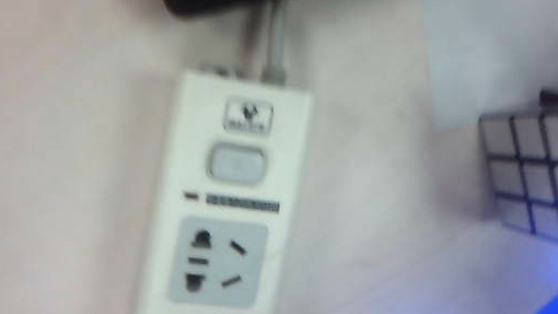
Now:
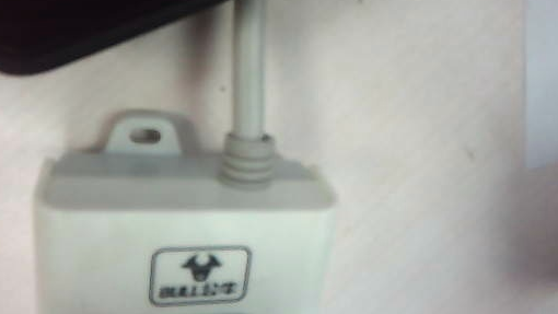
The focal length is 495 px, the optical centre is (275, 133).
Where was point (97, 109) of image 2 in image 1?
[203, 60]
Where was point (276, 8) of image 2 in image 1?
[283, 23]
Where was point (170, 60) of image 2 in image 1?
[236, 41]
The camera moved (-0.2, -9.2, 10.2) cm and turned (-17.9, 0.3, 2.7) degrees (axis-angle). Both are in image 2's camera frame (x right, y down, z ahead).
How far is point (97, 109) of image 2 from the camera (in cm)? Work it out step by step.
Same point in image 1: (203, 60)
Lens distortion: small
With the camera's turn undone = (203, 60) rotated by (17.9, -0.3, -2.7) degrees = (185, -107)
Disparity in y = -107 - 109 = -216 px
Pixels from centre = -107 - 133 = -240 px
Depth = (focal length × move down - pixels from centre × move ahead) / disparity = (495 × (-9.2) - (-240) × 10.2) / (-216) = (-4554 - (-2448)) / (-216) = -2106 / (-216) = 9.8 cm
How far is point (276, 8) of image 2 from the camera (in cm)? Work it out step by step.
Same point in image 1: (283, 23)
Lens distortion: small
With the camera's turn undone = (283, 23) rotated by (17.9, -0.3, -2.7) degrees = (271, -158)
Disparity in y = -158 - 8 = -166 px
Pixels from centre = -158 - 133 = -291 px
Depth = (focal length × move down - pixels from centre × move ahead) / disparity = (495 × (-9.2) - (-291) × 10.2) / (-166) = (-4554 - (-2968.2)) / (-166) = -1585.8 / (-166) = 9.6 cm
